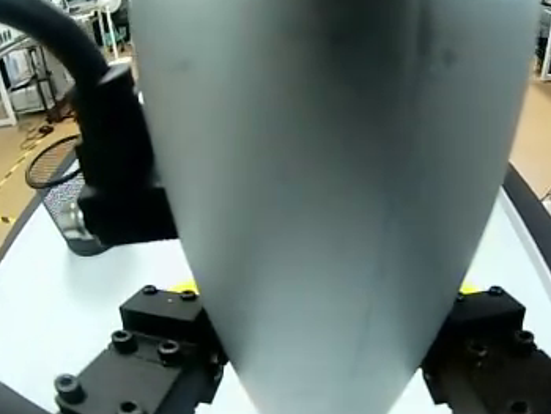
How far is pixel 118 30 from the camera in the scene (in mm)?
3805

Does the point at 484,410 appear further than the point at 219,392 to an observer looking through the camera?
No

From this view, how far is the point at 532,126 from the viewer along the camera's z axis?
176.4cm

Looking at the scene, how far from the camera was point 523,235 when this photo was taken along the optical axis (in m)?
0.272

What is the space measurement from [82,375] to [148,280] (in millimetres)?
244

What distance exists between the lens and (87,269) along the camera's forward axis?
299mm

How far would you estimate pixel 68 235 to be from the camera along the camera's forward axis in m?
0.299

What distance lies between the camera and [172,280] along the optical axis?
11.32 inches

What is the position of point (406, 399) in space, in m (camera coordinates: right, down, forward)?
(0.081, 0.135, 0.187)

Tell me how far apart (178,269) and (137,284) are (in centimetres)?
4.2

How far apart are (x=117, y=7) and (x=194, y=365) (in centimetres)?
438.5

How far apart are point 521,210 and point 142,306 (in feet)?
1.229

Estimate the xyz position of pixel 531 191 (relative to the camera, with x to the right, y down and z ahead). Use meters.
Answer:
(0.308, -0.006, 0.320)

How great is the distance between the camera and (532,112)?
189.9cm

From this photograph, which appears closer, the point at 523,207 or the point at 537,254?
the point at 537,254

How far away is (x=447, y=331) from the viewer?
73 millimetres

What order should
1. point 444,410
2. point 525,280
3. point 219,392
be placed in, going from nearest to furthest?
point 444,410, point 219,392, point 525,280

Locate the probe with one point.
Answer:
(328, 144)
